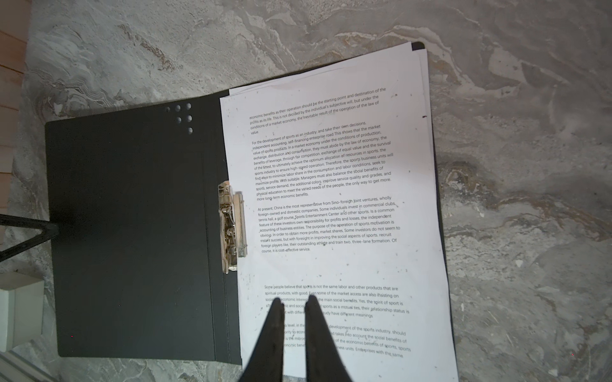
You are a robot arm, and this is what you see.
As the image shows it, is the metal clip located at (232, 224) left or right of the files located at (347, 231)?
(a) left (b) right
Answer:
a
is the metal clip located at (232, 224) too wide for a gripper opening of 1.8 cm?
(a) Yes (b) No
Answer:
a
